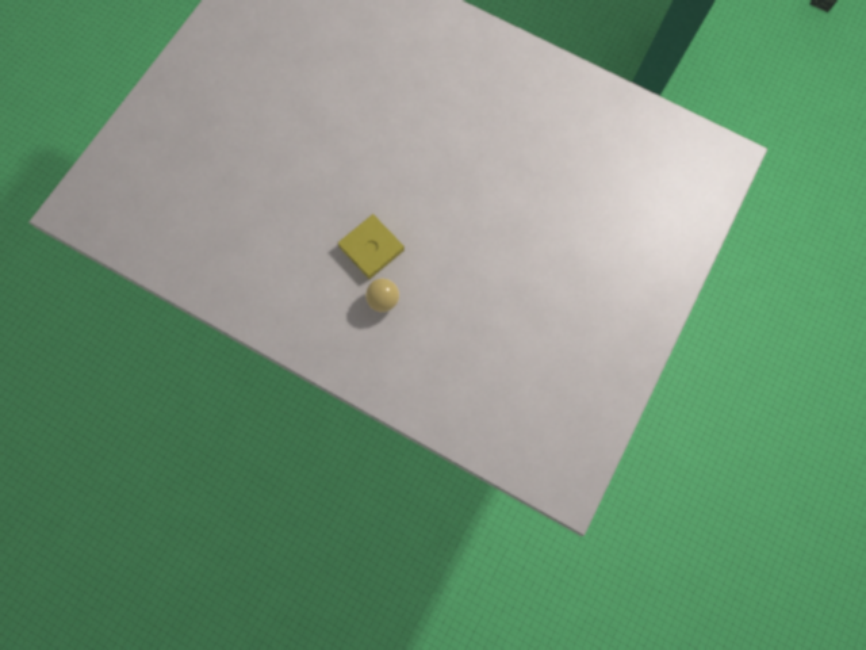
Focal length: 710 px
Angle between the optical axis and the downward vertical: 16 degrees
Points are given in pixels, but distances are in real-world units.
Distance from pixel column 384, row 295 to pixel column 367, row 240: 0.109 meters
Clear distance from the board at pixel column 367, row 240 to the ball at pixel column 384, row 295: 0.015 meters
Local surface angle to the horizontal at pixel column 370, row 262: 1 degree
